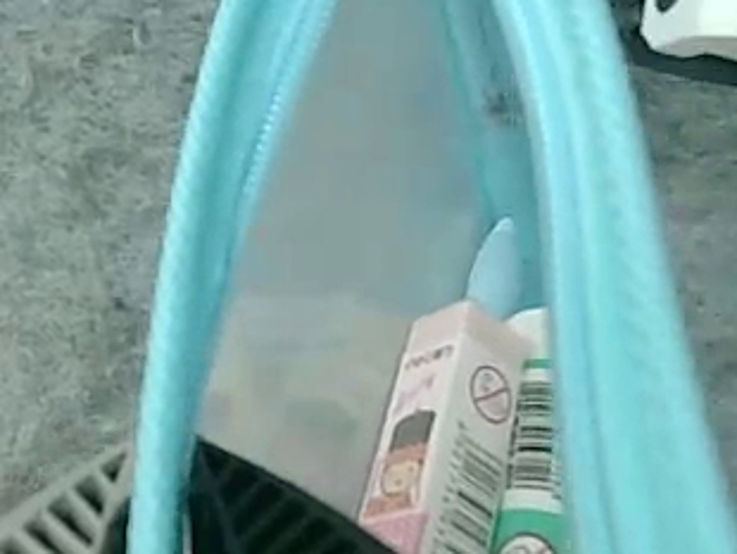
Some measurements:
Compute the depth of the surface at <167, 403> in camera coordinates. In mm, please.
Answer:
Approximately 122 mm.
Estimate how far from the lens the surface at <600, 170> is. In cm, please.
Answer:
I'd say 11.9 cm.
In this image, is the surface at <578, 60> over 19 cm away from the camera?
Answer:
No
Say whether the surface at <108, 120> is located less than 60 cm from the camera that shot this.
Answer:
Yes
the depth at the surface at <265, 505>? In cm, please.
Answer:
Close to 11.8 cm.
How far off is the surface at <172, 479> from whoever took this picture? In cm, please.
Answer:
I'd say 11.8 cm.
